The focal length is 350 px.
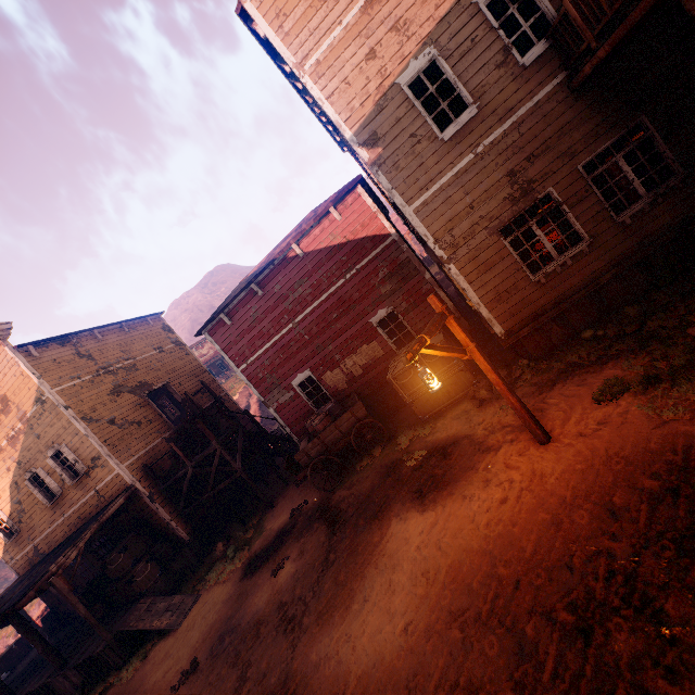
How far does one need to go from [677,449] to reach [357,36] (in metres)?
9.69

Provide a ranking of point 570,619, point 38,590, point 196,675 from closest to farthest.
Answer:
point 570,619 → point 196,675 → point 38,590

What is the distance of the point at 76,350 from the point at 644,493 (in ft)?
63.3

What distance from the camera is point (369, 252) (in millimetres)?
11664

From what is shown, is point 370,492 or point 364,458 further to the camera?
point 364,458

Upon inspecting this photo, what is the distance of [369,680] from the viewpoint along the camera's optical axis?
4789mm

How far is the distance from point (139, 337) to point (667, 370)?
20.9m

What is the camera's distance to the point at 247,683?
639cm

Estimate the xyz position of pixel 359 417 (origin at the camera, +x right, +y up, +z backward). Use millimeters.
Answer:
(400, -2246, -11141)

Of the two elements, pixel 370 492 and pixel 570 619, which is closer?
pixel 570 619

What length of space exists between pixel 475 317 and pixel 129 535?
1709 cm

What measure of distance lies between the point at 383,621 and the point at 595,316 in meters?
7.89

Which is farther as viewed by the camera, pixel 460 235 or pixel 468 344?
pixel 460 235

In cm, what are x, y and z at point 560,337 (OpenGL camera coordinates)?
(526, 25, -857)

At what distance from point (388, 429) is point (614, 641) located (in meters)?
8.84

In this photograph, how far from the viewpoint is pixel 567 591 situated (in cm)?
402

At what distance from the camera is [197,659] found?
823cm

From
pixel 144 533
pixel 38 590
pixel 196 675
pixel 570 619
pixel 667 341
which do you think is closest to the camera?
pixel 570 619

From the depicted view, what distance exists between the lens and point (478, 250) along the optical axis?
27.3 ft

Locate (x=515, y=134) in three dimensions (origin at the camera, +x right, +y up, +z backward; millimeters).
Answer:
(3661, 4656, -7582)

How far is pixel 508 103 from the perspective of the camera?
7461mm

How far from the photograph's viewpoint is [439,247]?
8.45 metres

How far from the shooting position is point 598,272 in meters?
7.95
